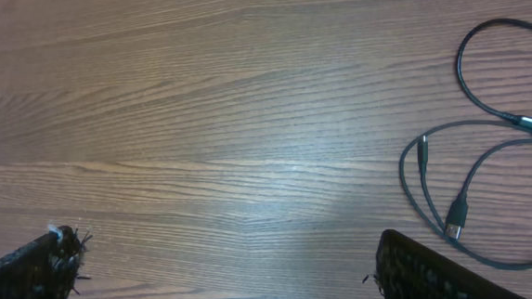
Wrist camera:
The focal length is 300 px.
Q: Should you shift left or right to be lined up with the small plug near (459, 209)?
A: right
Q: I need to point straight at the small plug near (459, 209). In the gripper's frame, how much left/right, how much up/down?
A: right by 0.242 m; down by 0.137 m
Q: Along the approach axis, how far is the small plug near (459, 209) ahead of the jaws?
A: 0.188 m
